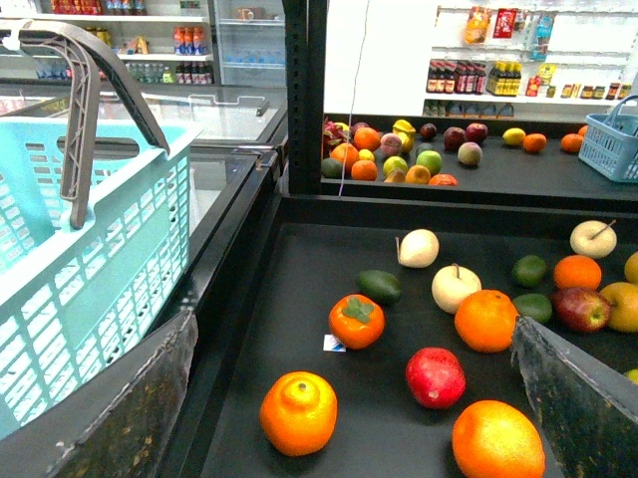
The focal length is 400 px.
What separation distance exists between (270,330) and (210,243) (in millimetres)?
179

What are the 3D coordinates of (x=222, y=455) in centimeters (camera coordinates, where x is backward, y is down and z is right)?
(-48.1, 25.9, -11.7)

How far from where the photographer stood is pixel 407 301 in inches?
29.13

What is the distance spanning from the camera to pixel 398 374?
591 mm

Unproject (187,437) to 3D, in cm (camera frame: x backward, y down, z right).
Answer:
(-42.0, 20.8, -13.9)

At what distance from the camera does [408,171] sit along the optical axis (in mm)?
1204

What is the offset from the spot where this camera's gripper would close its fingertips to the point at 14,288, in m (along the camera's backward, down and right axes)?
(-0.130, 0.005, -0.188)

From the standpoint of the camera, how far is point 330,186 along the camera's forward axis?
103.2 centimetres

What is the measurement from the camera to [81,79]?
25.9 centimetres

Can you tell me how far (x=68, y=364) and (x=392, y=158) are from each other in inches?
43.28

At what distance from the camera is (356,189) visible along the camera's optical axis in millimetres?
1029

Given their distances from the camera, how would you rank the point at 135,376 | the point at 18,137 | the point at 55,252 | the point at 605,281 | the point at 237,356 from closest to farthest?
the point at 135,376, the point at 55,252, the point at 18,137, the point at 237,356, the point at 605,281

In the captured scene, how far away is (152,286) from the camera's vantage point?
43.8 cm

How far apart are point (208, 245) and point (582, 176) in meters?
1.31

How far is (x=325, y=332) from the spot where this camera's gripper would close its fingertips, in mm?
580

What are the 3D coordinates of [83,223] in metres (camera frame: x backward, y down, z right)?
(-0.276, -0.014, -0.165)

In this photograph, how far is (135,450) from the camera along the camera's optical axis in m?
0.07

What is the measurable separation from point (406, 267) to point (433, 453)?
0.41 meters

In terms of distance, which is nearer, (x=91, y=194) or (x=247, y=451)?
(x=91, y=194)

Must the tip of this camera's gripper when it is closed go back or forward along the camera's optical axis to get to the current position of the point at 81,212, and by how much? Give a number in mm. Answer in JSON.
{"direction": "forward", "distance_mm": 167}

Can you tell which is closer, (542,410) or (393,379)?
(542,410)

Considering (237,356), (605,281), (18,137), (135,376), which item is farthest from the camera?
(605,281)

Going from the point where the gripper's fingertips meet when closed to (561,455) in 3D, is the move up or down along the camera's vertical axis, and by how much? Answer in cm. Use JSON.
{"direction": "down", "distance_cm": 2.4}

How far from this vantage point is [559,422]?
0.08 metres

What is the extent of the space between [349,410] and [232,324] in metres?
0.20

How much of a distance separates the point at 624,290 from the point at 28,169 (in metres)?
0.92

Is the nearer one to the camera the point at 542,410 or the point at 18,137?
the point at 542,410
